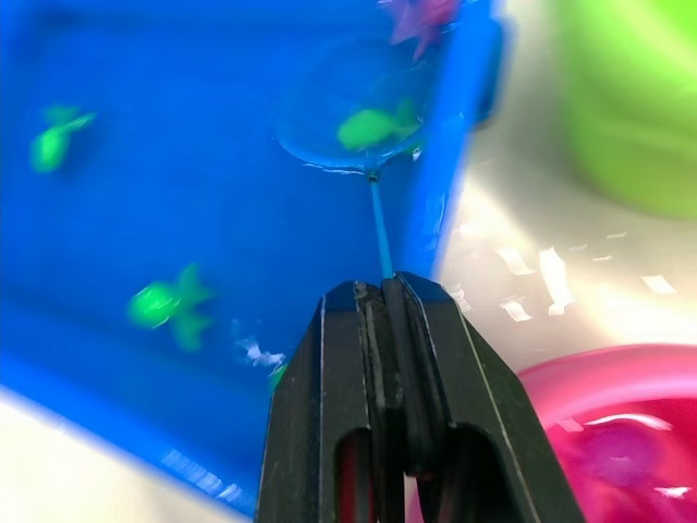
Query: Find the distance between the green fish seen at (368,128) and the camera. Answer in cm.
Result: Around 17.0 cm
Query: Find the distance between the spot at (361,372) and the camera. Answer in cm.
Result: Around 6.0 cm
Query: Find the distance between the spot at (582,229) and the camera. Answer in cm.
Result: Around 17.5 cm
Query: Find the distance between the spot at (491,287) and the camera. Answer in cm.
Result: Around 17.9 cm
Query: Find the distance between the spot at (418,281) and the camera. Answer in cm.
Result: Around 8.2 cm
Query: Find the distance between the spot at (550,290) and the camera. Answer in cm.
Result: Around 17.5 cm
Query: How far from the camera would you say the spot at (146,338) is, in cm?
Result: Around 18.8 cm
